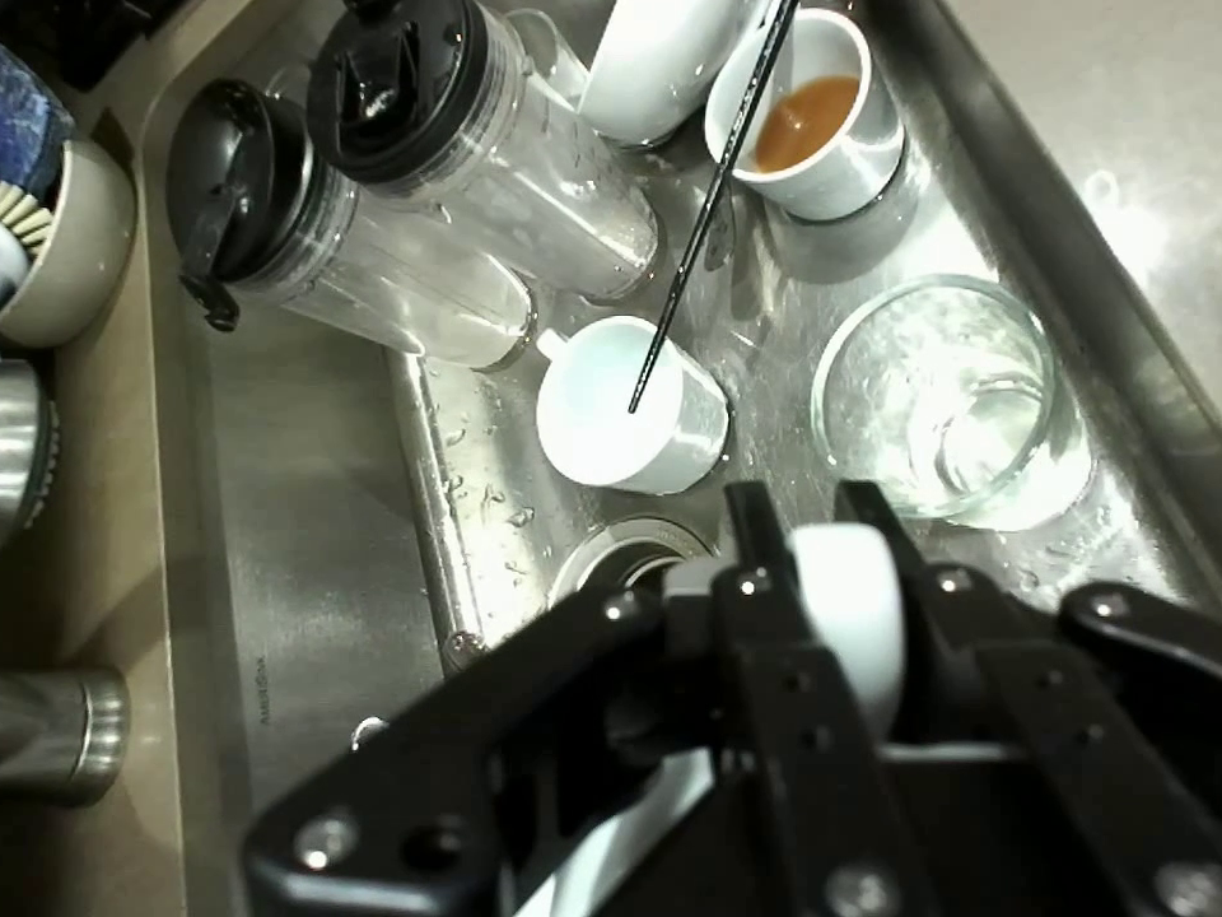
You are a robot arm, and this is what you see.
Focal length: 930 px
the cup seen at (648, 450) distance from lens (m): 0.458
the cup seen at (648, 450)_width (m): 0.100
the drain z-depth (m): 0.519
